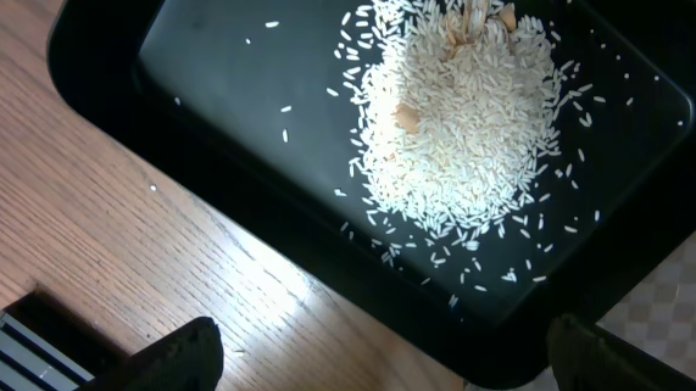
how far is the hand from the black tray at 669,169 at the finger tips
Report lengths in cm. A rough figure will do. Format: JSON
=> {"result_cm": 19}
